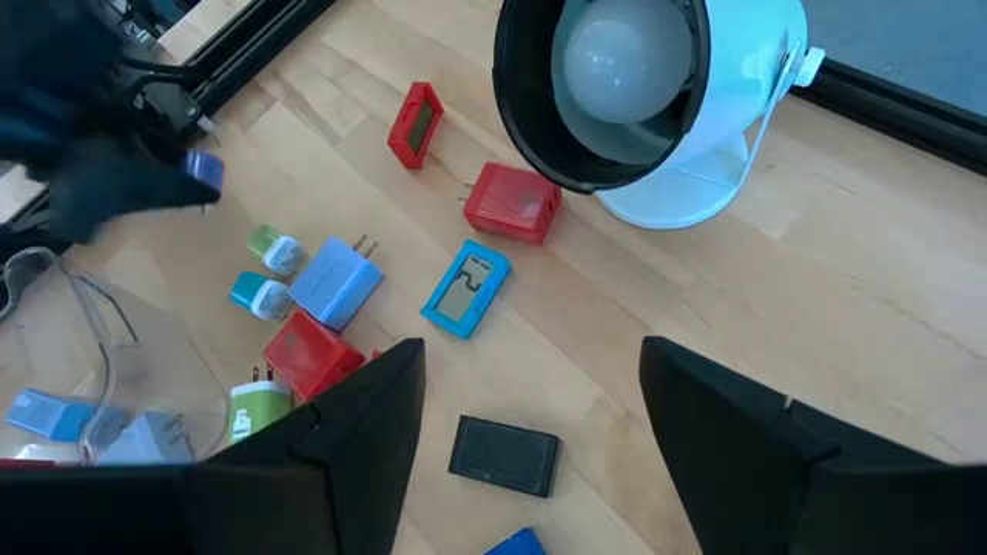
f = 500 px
Any idea how wide the red block located at <515, 199> is? Tell me briefly. Somewhere near 5.9 cm.
